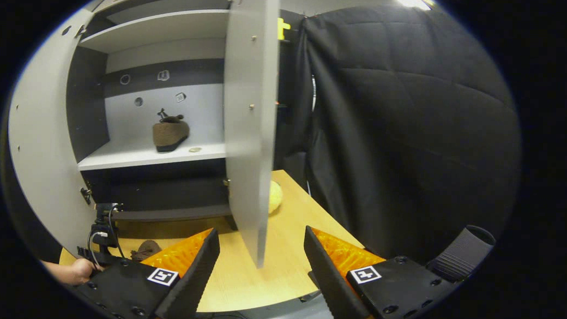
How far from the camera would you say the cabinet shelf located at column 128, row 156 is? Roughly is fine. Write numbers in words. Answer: thirty-three centimetres
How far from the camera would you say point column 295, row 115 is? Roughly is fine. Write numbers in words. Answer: one hundred fourteen centimetres
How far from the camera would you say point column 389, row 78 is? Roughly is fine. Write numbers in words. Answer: sixty-three centimetres
